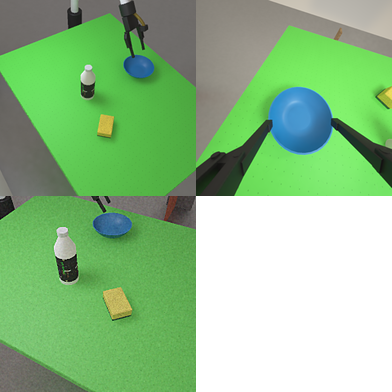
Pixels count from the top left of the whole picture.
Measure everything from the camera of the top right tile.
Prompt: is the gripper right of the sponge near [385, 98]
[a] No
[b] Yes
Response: a

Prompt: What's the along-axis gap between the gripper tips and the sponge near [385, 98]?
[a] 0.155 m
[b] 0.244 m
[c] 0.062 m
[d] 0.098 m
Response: a

